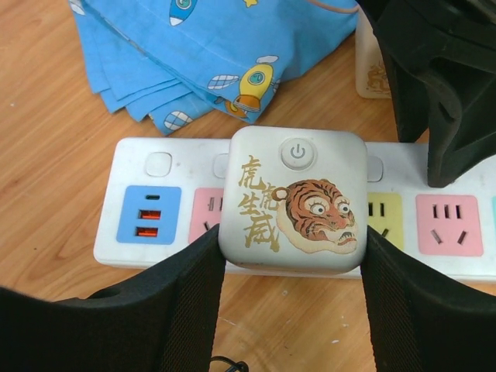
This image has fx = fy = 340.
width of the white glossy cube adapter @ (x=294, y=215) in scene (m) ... 0.055
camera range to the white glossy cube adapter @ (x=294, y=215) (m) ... 0.125
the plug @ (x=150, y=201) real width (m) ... 0.034
